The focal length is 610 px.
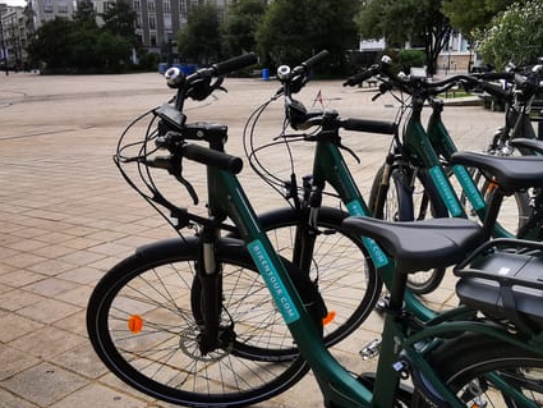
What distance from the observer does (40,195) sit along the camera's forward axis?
7.37 meters

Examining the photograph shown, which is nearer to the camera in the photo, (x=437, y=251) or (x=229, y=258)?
(x=437, y=251)

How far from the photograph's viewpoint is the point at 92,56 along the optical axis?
243 ft

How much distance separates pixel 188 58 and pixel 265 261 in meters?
71.4

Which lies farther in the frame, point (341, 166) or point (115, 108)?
point (115, 108)

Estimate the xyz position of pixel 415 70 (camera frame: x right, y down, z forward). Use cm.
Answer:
(90, -83, 371)

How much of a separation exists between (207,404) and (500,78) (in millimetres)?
2876

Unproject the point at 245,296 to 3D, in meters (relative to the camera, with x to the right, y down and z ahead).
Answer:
(-0.11, 0.43, 2.88)

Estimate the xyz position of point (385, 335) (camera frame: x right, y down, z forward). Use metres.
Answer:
(0.32, 0.37, 1.69)

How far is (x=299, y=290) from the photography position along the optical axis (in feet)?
7.54

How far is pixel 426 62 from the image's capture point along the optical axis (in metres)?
38.0

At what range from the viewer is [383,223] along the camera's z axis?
1684 mm

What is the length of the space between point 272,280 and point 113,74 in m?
67.5

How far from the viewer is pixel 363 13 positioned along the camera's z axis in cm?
4079

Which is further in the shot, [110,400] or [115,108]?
[115,108]

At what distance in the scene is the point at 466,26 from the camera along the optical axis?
2618 centimetres

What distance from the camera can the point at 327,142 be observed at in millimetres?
2782

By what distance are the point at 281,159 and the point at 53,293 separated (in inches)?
186

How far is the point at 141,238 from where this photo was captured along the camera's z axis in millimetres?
5271

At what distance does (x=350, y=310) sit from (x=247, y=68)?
173 cm

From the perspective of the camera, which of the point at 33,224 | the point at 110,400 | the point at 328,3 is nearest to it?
the point at 110,400

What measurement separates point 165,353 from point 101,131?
12.3 m

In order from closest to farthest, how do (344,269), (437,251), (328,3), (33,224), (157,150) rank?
(437,251) < (157,150) < (344,269) < (33,224) < (328,3)
